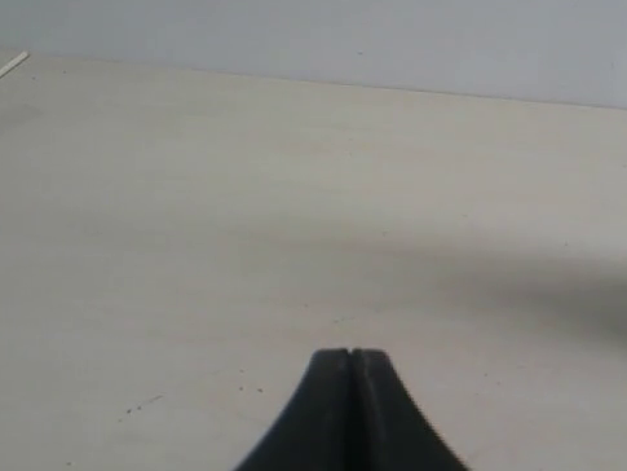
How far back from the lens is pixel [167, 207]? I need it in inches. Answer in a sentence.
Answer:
From the viewpoint of this photo, pixel [167, 207] is 18.5 inches away.
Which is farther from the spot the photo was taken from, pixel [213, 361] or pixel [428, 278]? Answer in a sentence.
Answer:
Of pixel [213, 361] and pixel [428, 278], the more distant from the viewpoint is pixel [428, 278].
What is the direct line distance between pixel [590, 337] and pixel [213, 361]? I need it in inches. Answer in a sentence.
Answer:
The distance of pixel [590, 337] from pixel [213, 361] is about 8.7 inches.
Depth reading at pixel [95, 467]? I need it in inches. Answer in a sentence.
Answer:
The range from the camera to pixel [95, 467] is 11.8 inches.
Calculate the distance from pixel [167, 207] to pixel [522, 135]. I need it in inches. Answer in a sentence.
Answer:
Between pixel [167, 207] and pixel [522, 135], the distance is 13.1 inches.
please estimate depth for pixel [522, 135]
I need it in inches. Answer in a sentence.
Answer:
Pixel [522, 135] appears at a camera distance of 23.2 inches.
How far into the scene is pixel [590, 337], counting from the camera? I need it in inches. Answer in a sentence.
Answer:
From where the picture was taken, pixel [590, 337] is about 14.8 inches away.
